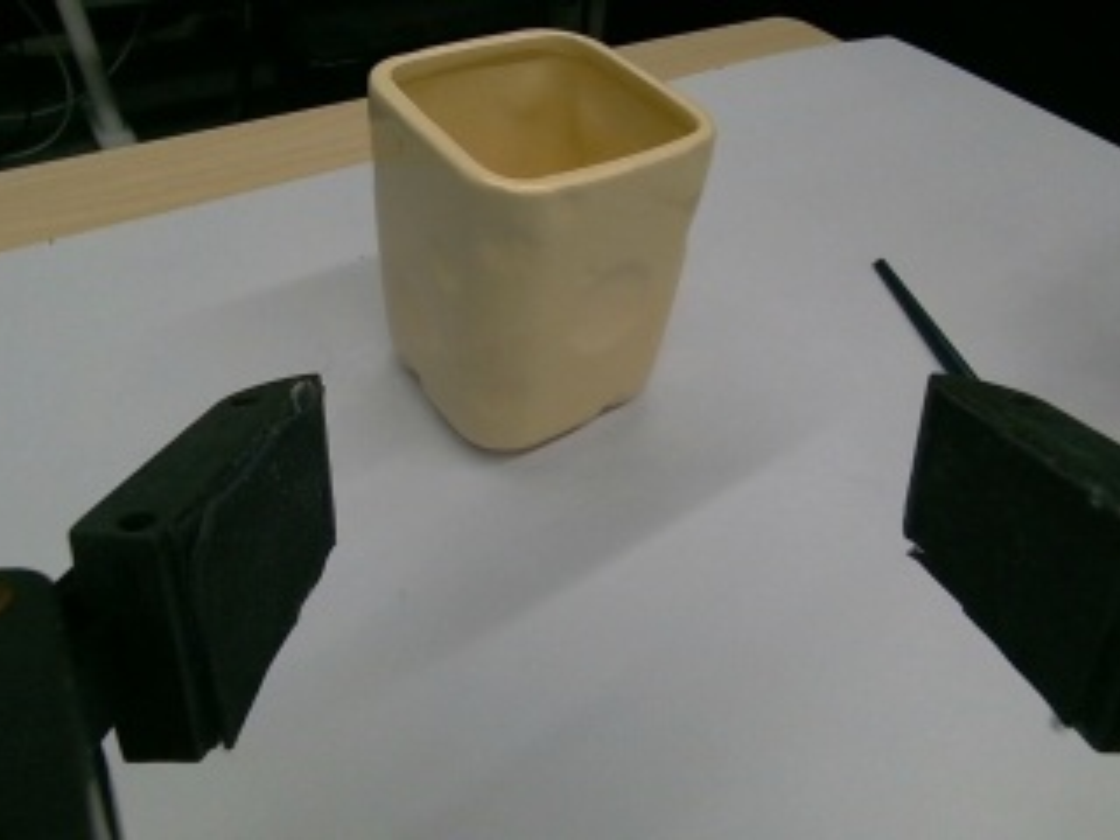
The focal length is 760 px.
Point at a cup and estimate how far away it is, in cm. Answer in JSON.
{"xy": [540, 148], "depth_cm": 27.7}
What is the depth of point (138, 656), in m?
0.069
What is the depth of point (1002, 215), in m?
0.427
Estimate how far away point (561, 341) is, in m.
0.233
